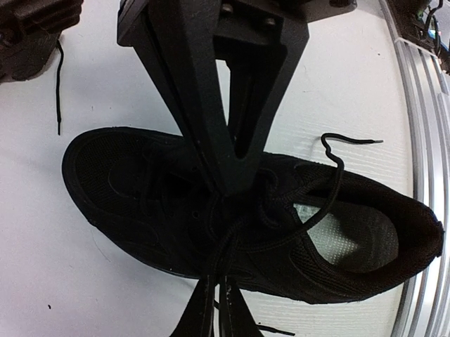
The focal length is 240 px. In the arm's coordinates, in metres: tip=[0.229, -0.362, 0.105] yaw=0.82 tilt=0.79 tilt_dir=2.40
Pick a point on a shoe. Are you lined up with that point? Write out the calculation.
Shoe: at (319, 233)
Going straight down, the gripper lands at: (219, 285)
Error right in the picture ~ 0.069 m
Error up in the picture ~ 0.023 m
Picture right, in the arm's axes = (cos(yaw), sin(yaw)) = (cos(0.82), sin(0.82)) = (0.682, 0.731)
Picture up, in the arm's axes = (-sin(yaw), cos(yaw)) = (-0.731, 0.682)
Move = error right * picture right + error up * picture up = 0.069 * (0.682, 0.731) + 0.023 * (-0.731, 0.682) = (0.030, 0.066) m
Target = tip + move = (0.229, -0.362) + (0.030, 0.066) = (0.259, -0.296) m
Length of the move = sqrt(0.030**2 + 0.066**2) = 0.072 m
Lined up (within 0.02 m)? 0.072 >= 0.02, so no
